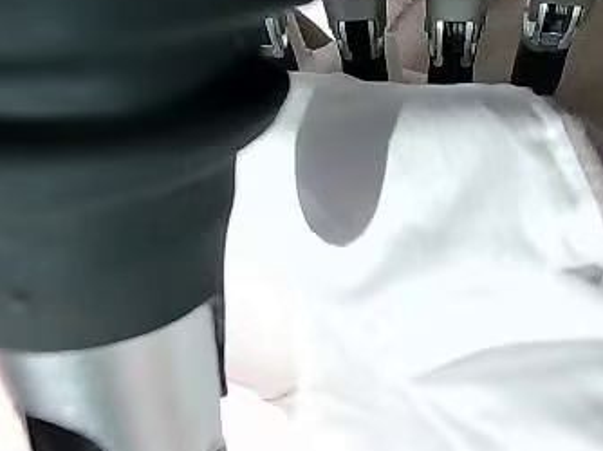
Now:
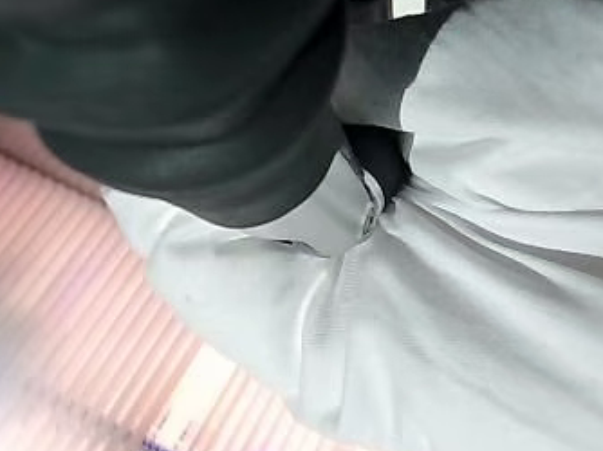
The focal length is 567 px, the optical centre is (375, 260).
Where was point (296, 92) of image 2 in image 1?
on the gripper
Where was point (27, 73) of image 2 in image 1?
on the gripper
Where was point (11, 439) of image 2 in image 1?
out of view
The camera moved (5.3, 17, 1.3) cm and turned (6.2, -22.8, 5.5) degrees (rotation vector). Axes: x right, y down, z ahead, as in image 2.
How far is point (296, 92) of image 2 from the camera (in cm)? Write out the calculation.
In image 1: it moves with the camera, so can't triangulate
Depth by eye ≈ 7.6 cm
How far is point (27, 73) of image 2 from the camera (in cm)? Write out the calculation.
In image 1: it moves with the camera, so can't triangulate
Depth by eye ≈ 6.2 cm
